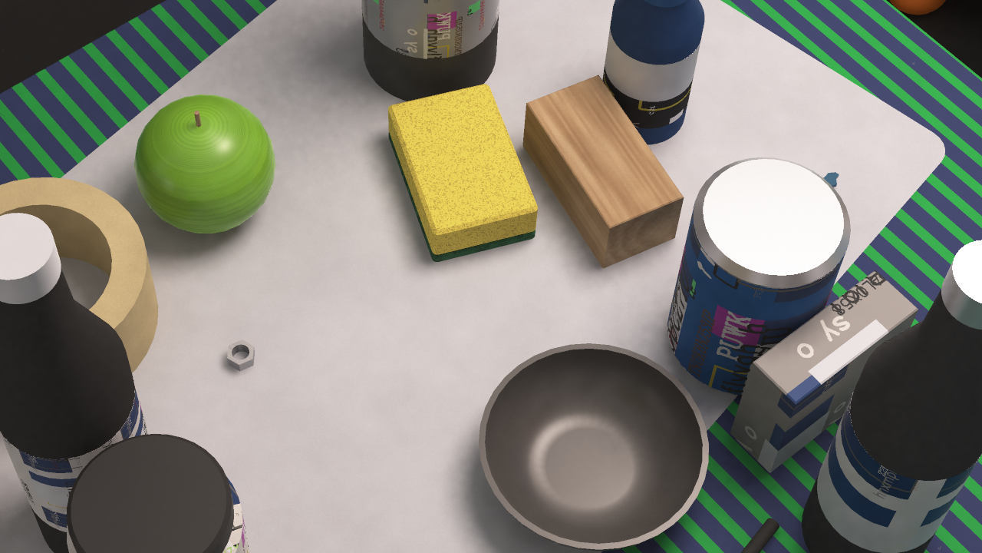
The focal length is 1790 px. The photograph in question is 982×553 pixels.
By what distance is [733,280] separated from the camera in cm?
82.4

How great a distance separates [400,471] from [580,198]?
17.4cm

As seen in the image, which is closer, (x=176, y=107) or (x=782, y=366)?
(x=782, y=366)

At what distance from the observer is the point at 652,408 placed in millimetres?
888

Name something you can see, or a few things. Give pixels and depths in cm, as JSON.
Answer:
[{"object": "box", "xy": [816, 370], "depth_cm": 83.5}, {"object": "bowl", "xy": [593, 447], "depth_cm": 88.5}]

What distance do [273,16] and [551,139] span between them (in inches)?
7.75

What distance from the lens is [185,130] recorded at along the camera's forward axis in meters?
0.90

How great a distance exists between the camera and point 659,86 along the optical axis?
949mm

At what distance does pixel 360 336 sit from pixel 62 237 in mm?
162

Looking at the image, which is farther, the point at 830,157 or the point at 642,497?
the point at 830,157

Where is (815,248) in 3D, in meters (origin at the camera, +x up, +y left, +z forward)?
(0.013, -0.150, 0.826)

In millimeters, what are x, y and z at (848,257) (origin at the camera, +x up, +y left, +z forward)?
(10, -191, 957)

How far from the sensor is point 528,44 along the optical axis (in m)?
1.03

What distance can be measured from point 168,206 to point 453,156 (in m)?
0.15

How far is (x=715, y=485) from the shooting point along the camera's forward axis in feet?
2.89

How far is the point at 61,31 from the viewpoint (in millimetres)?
1316

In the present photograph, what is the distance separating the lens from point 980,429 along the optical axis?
73.6 centimetres
